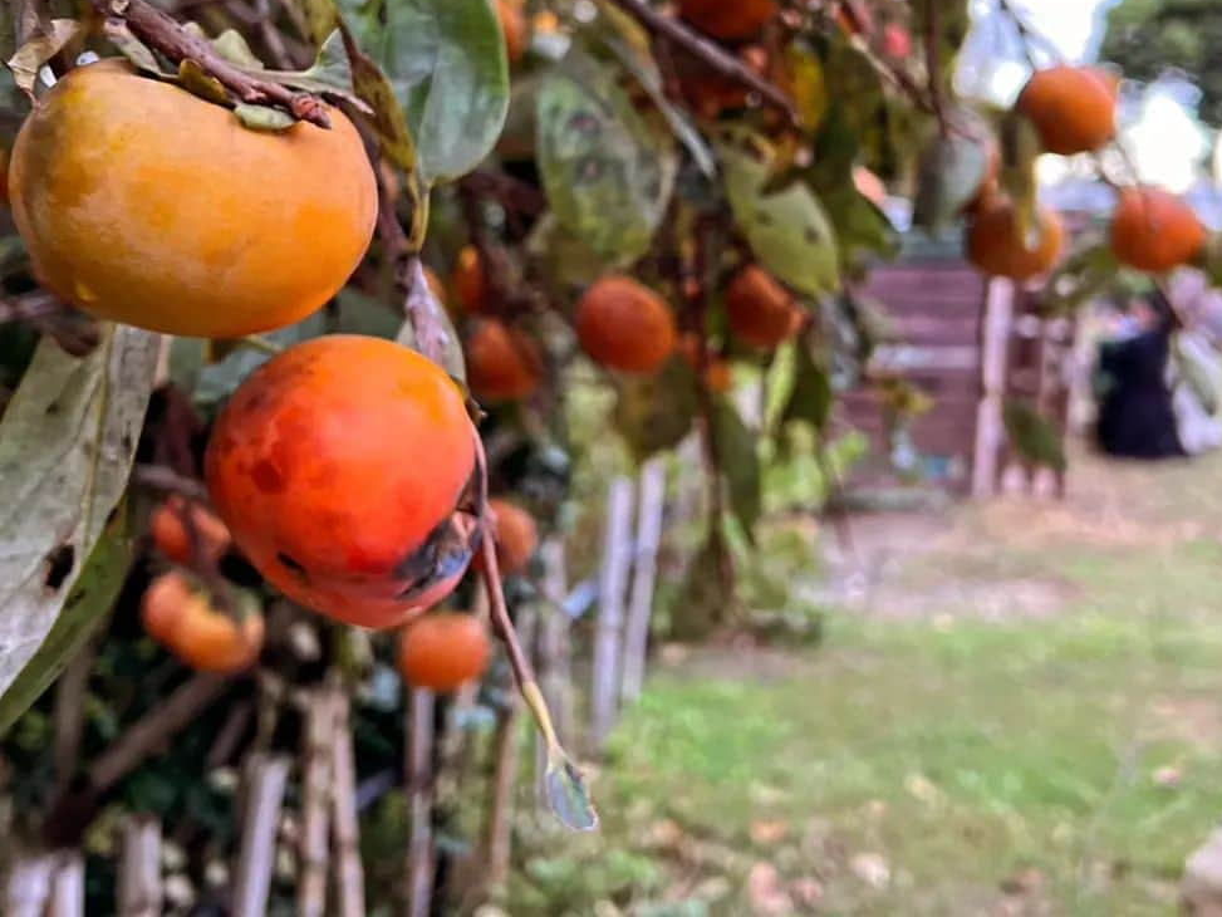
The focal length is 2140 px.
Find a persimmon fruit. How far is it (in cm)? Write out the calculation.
Location: (186, 206)
Edges: (10, 171), (366, 244)
Apparent size = √((366 - 10)² + (244 - 171)²) = 363 px
True size ≈ 7.2 cm
Distance from the camera = focal length · true size / apparent size = 2140 · 7.2 / 363 = 42.4 cm
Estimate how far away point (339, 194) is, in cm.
44.3
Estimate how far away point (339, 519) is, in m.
0.462
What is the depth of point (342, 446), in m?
0.462
